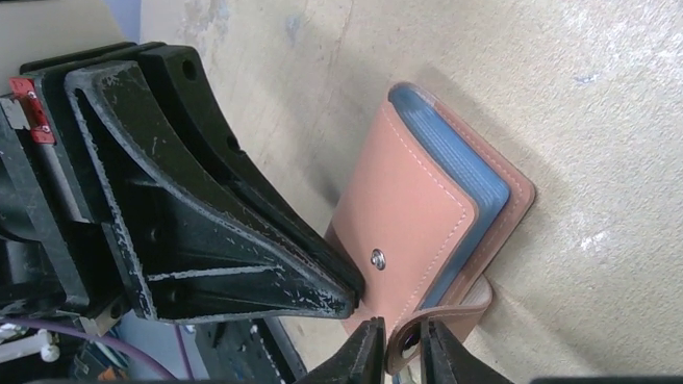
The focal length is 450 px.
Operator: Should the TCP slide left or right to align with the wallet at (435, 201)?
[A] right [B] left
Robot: A
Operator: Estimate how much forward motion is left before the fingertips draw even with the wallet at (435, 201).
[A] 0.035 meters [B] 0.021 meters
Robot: A
